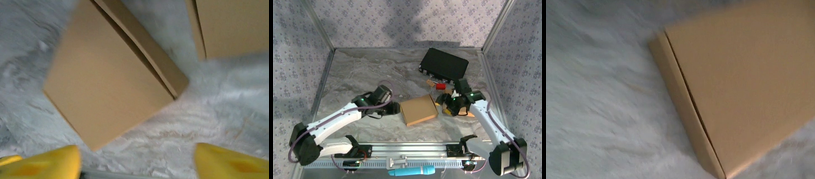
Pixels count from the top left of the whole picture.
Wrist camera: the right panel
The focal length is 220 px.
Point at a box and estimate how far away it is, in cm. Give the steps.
Location: (759, 76)
Edges: (737, 4), (792, 132)
Apparent size = sqrt((792 - 737)^2 + (132 - 4)^2) = 139 px
True size ≈ 13.7 cm
Depth = focal length * true size / apparent size = 220 * 13.7 / 139 = 21.7 cm
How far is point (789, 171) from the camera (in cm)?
30.4
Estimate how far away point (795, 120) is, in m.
0.231
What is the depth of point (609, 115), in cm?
18.7
